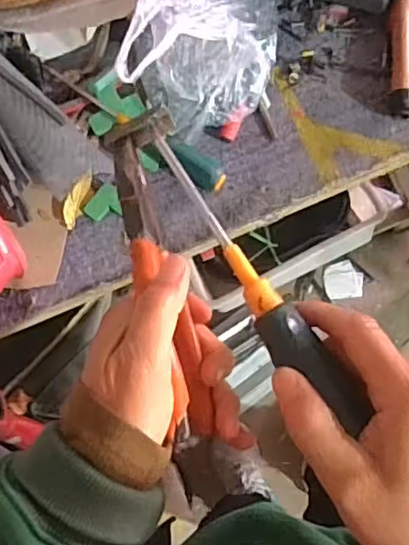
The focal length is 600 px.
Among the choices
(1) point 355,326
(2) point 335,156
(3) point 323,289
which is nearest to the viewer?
(1) point 355,326

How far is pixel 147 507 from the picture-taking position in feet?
0.908

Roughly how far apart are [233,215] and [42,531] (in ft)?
1.425

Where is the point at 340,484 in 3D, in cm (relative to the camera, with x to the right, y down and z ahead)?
(6.2, 9.6, 26.9)

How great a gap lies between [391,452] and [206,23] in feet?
1.502

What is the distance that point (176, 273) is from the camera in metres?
0.295

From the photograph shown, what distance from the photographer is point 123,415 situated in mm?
265

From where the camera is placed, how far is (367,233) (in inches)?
45.58

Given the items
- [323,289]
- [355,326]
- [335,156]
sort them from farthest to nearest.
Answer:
[323,289], [335,156], [355,326]

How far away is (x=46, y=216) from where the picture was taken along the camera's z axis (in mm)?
647

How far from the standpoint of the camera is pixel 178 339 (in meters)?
0.333

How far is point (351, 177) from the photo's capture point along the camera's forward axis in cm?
63.9

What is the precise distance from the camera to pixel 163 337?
11.08 inches

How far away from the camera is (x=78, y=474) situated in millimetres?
258

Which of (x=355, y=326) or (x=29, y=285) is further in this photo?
(x=29, y=285)

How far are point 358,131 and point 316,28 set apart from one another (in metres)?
0.122

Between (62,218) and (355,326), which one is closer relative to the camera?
(355,326)

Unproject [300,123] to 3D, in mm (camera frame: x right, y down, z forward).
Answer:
(103, -160, 652)

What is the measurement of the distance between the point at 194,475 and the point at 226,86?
0.963 meters

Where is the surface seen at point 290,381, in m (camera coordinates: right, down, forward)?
(0.042, 0.053, 0.290)

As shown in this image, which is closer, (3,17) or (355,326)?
(355,326)

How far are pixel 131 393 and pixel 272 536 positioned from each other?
0.226 metres

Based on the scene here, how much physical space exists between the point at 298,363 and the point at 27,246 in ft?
1.399
